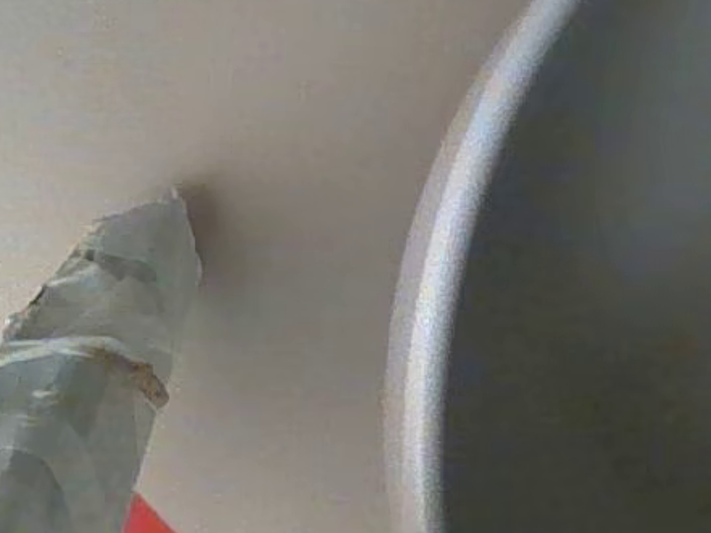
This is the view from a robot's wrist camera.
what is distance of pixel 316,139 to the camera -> Pixel 316,139 sits about 5.0 inches away.
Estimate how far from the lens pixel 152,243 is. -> About 4.3 inches from the camera.
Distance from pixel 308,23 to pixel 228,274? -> They're about 1.2 inches apart.
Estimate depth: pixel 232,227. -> It's roughly 5.0 inches from the lens.
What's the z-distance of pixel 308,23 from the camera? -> Pixel 308,23 sits about 5.0 inches away.
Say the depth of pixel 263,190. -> Around 5.0 inches.
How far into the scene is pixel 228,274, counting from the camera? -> Pixel 228,274 sits about 5.0 inches away.
